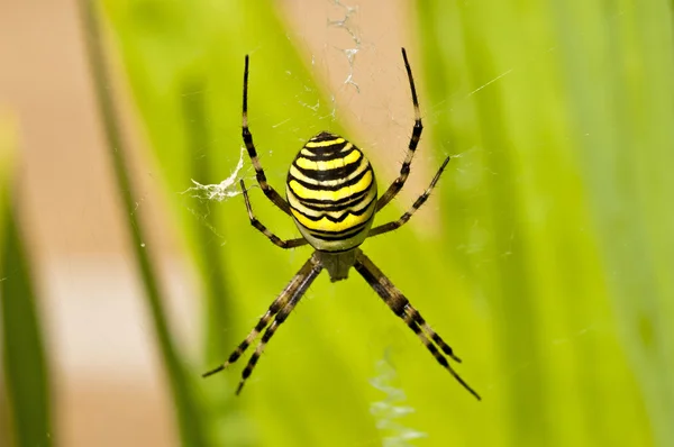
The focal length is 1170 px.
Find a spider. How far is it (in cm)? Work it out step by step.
Position in the image: (335, 227)
Opposite edges: (247, 58), (470, 392)
Apparent size = sqrt((470 - 247)^2 + (392 - 58)^2) = 402 px
Real size ≈ 4.2 cm
Distance = focal length * real size / apparent size = 1170 * 4.2 / 402 = 12.2 cm
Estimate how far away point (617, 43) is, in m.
0.108
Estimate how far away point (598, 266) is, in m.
0.112
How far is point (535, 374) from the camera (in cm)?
11.0
